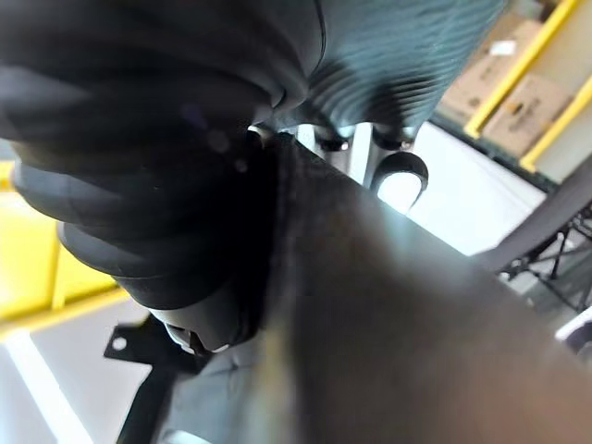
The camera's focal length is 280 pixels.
At what distance from the camera does point column 157, row 413 appear?
a) 4.7 centimeters b) 15.5 centimeters c) 8.5 centimeters d) 28.2 centimeters
b
Would point column 166, row 314 be more than 4 centimeters from the camera in this shot?
a) Yes b) No
a
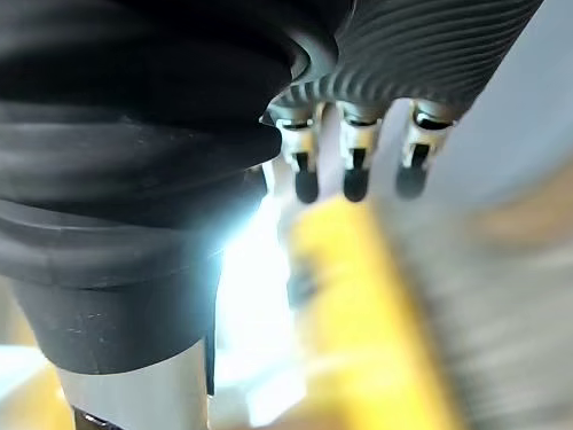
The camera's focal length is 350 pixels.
At what distance from the camera does point column 472, row 29 appear?
a) 6.8 centimeters b) 12.1 centimeters c) 21.7 centimeters
a
Would point column 204, row 226 be more than 3 centimeters from the camera in this shot?
a) No b) Yes
b
